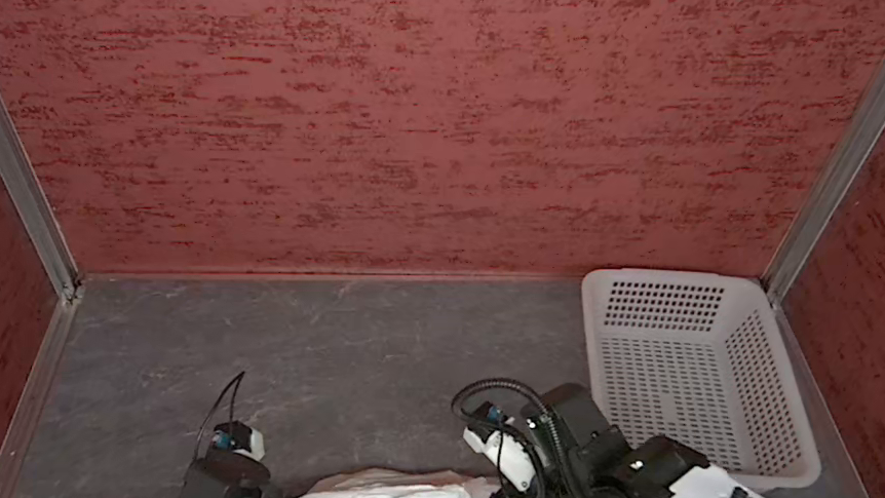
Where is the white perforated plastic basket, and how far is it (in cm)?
(707, 352), 114.4 cm
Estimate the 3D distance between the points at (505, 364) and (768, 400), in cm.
36.3
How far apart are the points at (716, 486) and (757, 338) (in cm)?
57.9
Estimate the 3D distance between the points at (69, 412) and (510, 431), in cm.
66.0
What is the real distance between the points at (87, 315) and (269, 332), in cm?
29.8
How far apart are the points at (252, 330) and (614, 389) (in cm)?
56.3
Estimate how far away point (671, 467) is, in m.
0.60
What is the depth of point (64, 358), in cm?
115.0
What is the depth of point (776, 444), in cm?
97.2
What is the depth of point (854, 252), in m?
1.08
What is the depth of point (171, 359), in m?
1.13
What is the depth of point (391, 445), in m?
1.04
